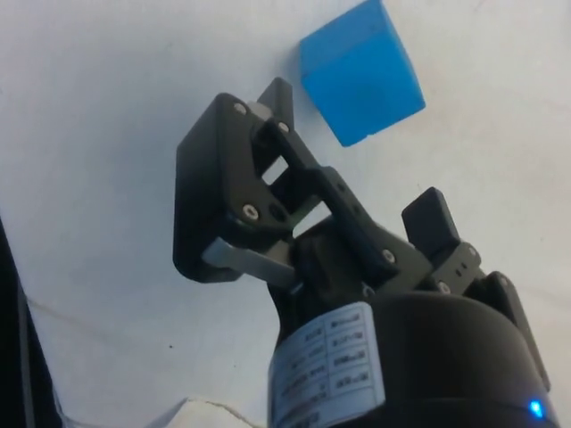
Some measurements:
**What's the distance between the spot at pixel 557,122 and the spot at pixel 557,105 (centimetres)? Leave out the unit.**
1.3

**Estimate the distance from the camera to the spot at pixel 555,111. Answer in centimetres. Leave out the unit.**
34.1

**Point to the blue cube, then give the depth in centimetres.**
359,70, 27.3 cm

